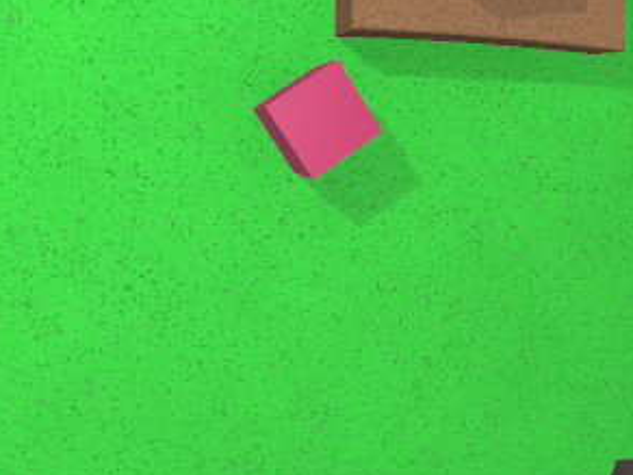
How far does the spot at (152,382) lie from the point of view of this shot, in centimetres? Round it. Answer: 23 cm
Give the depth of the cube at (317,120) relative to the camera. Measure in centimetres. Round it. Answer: 20 cm
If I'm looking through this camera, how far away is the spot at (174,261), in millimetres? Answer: 223 mm
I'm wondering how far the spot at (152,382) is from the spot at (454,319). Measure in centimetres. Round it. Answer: 11 cm
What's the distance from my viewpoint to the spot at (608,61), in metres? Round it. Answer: 0.25 m
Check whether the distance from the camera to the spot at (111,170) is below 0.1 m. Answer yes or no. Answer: No
